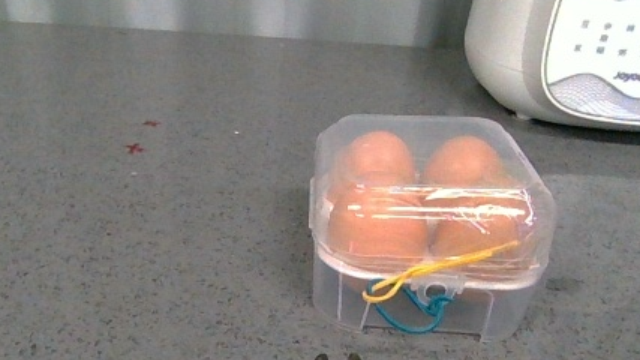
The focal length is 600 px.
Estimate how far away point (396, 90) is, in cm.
54.3
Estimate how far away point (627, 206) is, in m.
0.37
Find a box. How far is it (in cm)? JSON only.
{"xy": [433, 212], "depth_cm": 23.6}
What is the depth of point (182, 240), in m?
0.31
